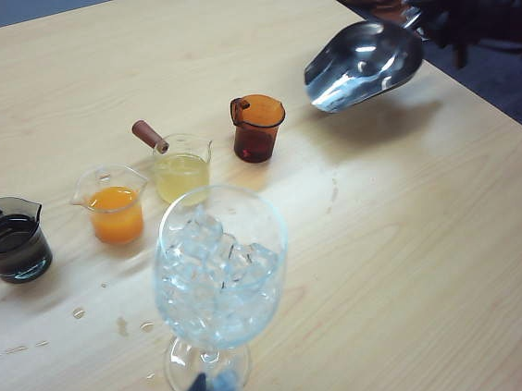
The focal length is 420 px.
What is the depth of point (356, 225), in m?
0.483
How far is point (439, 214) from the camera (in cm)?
50.8
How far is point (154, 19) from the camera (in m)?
0.679
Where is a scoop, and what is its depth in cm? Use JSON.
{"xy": [371, 57], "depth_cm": 56.3}
